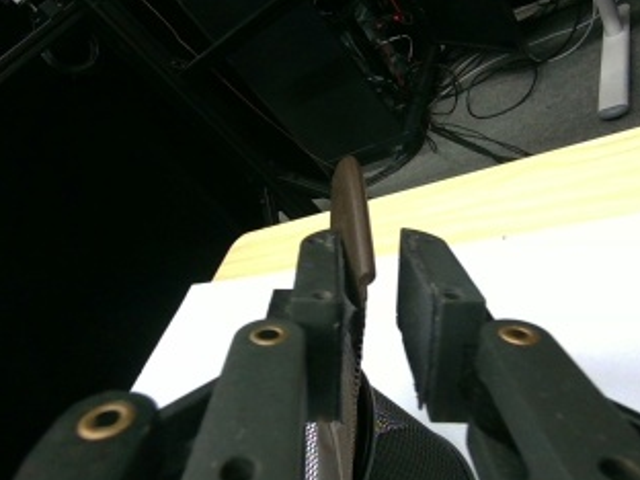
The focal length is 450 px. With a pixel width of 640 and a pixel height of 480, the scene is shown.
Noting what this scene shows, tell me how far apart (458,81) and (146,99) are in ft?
3.840

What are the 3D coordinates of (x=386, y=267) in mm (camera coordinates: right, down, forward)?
(53, 22, 354)

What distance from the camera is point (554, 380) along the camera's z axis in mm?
60

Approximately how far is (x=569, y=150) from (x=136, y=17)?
1.235 metres

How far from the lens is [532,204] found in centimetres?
32.0

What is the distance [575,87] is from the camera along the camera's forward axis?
4.291ft

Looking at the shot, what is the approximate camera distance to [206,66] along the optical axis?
4.053 ft

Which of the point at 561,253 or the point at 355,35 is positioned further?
the point at 355,35

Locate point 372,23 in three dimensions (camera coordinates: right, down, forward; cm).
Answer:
(19.7, -81.4, 166.7)

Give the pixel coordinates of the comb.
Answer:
(351, 234)

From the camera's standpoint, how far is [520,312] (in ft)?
0.825

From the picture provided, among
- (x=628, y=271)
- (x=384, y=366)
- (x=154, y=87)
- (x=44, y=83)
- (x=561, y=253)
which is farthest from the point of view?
(x=154, y=87)

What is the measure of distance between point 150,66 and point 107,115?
0.195m

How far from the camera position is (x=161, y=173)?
4.546 ft

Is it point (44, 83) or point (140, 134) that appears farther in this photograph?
point (140, 134)

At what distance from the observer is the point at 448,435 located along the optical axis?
23.5cm

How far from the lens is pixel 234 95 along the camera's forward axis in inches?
53.91

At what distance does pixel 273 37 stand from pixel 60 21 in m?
0.552
